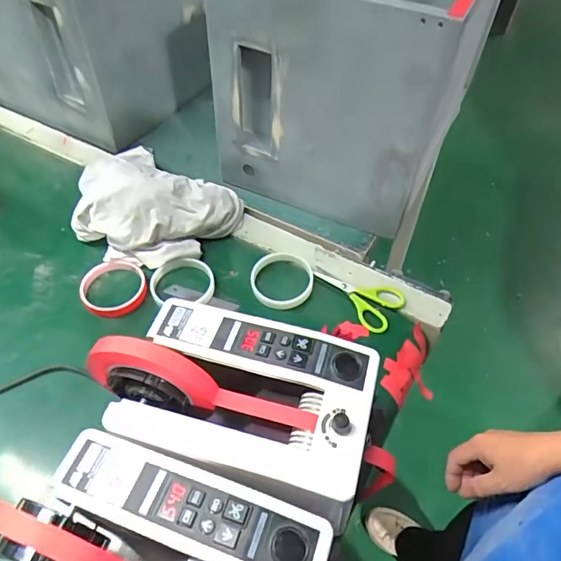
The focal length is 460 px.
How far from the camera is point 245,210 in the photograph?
0.727 meters

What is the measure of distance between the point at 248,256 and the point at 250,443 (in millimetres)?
347

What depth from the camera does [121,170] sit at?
69.0 cm

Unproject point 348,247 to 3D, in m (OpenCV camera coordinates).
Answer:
(0.100, -0.049, 0.678)

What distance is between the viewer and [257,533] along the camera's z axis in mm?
319

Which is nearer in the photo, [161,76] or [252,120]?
[252,120]

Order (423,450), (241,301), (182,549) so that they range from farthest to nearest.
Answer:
(423,450), (241,301), (182,549)

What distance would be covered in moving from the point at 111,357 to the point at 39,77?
642 millimetres

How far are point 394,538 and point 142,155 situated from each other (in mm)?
969

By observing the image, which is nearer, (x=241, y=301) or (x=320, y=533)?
(x=320, y=533)

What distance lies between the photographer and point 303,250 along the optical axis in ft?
2.160

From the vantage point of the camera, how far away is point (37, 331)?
0.599m

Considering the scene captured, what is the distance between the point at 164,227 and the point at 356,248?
0.274 m

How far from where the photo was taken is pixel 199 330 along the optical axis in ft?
1.392

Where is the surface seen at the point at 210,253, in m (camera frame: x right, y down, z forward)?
(-0.100, -0.038, 0.664)

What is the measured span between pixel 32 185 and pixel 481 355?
128.7 centimetres

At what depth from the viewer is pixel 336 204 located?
0.708 m

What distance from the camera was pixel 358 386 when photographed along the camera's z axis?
39.4 cm

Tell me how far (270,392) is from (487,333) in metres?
1.194

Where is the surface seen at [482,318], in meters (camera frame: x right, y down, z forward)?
(0.624, 0.117, 1.429)

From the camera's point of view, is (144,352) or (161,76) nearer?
(144,352)

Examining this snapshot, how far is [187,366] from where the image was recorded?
0.380m

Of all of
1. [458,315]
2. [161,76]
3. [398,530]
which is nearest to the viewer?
[161,76]
